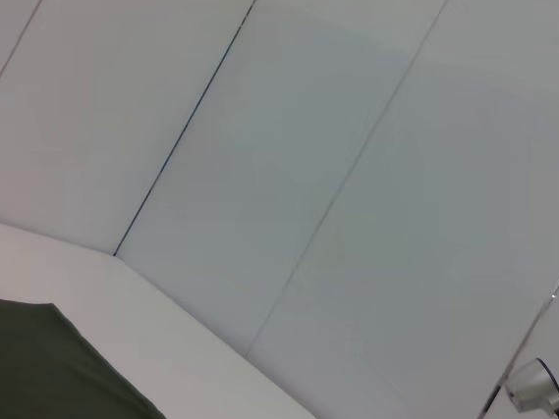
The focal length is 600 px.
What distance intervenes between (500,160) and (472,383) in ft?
1.111

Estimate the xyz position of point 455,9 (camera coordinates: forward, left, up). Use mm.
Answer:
(1022, -295, 336)

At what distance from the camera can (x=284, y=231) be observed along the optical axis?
3.524 feet

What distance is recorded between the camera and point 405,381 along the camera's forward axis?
2.990 ft

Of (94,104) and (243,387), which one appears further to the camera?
(94,104)

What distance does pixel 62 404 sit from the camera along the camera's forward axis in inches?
22.00

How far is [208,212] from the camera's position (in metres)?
1.158

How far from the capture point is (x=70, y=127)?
1037 mm

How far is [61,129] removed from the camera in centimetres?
102.6

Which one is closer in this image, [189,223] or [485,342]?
[485,342]

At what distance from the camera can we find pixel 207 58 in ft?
3.913

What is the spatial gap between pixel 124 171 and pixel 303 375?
0.515m

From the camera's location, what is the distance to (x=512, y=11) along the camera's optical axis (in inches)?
38.44

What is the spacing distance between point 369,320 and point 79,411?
1.706 feet

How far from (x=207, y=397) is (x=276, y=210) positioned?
1.342 feet

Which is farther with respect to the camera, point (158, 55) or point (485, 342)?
point (158, 55)

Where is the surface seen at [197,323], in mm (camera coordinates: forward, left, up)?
(1078, 147, -206)

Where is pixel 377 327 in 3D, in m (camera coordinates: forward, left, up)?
(0.953, -0.156, -0.188)

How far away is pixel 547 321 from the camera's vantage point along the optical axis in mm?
846

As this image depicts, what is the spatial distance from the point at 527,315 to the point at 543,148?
250 millimetres

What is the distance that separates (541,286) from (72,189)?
2.614 feet
